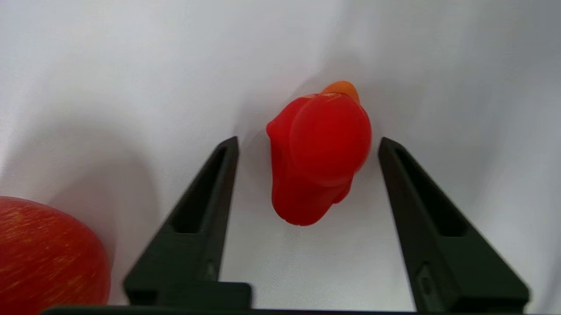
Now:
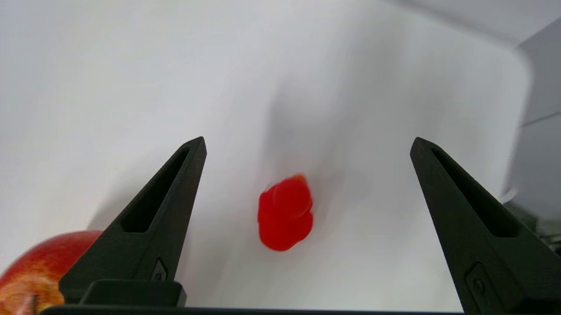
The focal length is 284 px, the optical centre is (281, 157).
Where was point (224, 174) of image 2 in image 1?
[217, 54]
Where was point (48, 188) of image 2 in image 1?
out of view
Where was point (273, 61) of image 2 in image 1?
out of view
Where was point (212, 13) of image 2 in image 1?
out of view
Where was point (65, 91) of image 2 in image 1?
out of view
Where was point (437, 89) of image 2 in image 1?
out of view
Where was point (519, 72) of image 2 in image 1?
out of view
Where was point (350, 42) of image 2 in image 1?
out of view
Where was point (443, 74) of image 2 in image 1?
out of view
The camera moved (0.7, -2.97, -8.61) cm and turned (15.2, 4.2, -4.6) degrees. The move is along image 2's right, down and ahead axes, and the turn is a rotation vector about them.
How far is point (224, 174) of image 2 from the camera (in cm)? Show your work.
Same point in image 1: (217, 54)
Lens distortion: small
Corrected for the turn = (217, 54) rotated by (-15.2, -4.2, 4.6) degrees = (204, 127)
Shift in y = 127 - 174 = -47 px
Pixels from centre = 127 - 157 = -30 px
Depth = (focal length · move down - pixels from centre · move ahead) / shift = (284 · (-2.97) - (-30) · (-8.61)) / (-47) = (-843.48 - 258.3) / (-47) = -1101.78 / (-47) = 23.4 cm
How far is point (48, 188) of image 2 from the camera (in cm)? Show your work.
Same point in image 1: out of view, so can't triangulate
Depth by eye ≈ 22.2 cm
